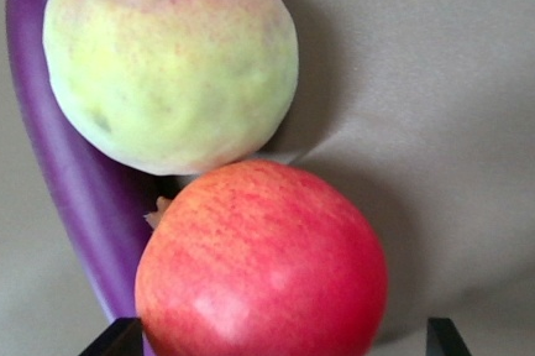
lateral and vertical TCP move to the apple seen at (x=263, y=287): Left 0.5 centimetres, then up 2.8 centimetres
